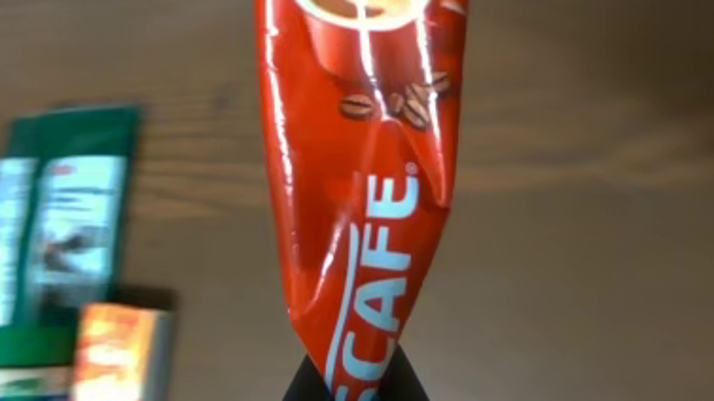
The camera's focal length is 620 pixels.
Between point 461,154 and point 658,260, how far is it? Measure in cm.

12.3

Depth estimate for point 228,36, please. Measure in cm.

45.2

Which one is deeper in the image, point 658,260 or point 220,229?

point 220,229

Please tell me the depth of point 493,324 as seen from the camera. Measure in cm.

35.1

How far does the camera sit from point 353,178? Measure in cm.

7.0

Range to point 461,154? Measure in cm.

37.7

